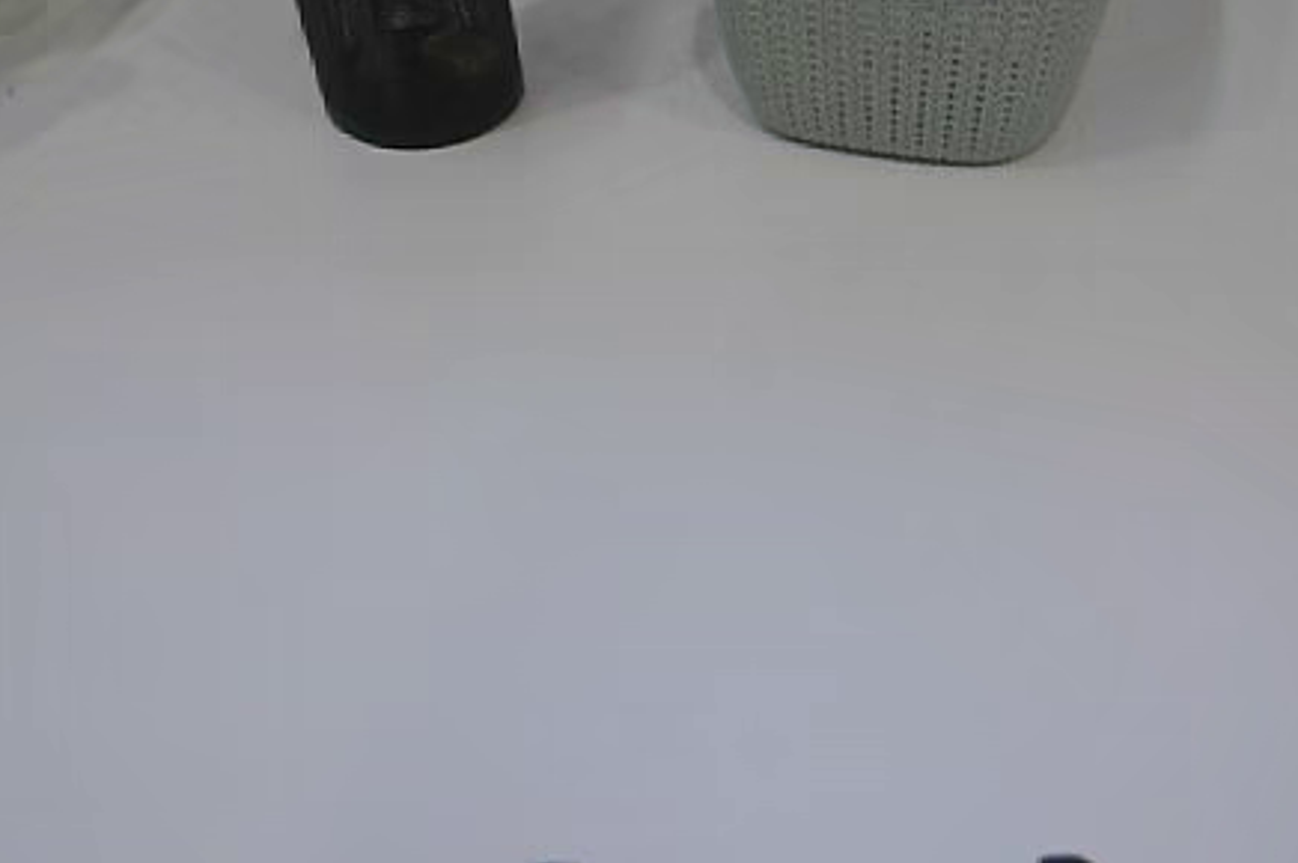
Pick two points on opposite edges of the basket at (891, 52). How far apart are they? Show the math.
Actual size ≈ 13.7 cm
Edges: (727, 52), (1088, 52)
Size in the image = 1088 − 727 = 361 px
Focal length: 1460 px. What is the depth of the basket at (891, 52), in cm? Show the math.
Distance = focal length × actual size / size in the image = 1460 × 13.7 / 361 = 55.4 cm
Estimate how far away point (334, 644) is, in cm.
41.8
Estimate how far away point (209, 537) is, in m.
0.444
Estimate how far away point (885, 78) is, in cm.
54.3
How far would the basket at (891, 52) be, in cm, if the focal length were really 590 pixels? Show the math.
Distance = focal length × actual size / size in the image = 590 × 13.7 / 361 = 22.4 cm
